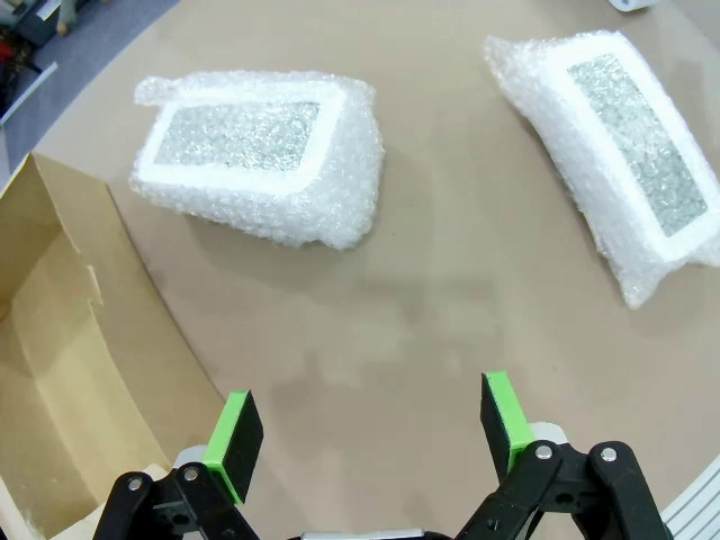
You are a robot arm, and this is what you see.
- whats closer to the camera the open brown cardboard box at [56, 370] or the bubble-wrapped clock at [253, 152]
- The bubble-wrapped clock.
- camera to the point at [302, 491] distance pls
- 24.4 centimetres.
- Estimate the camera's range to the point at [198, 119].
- 21.6 centimetres.
